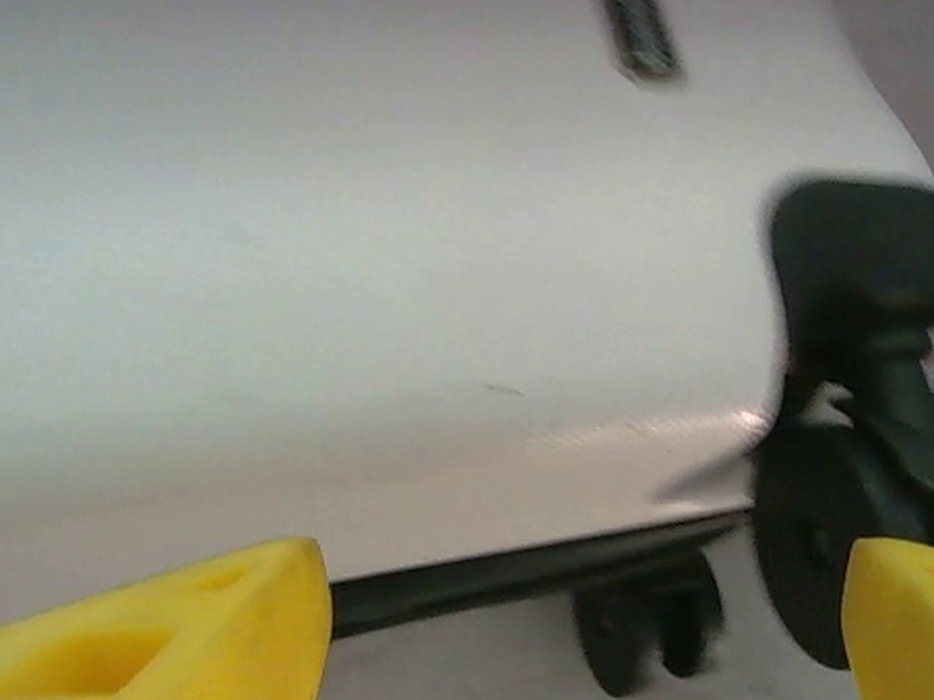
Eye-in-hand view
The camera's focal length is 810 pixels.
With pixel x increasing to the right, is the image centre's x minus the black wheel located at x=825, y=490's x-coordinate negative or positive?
negative
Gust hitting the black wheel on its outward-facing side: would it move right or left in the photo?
left
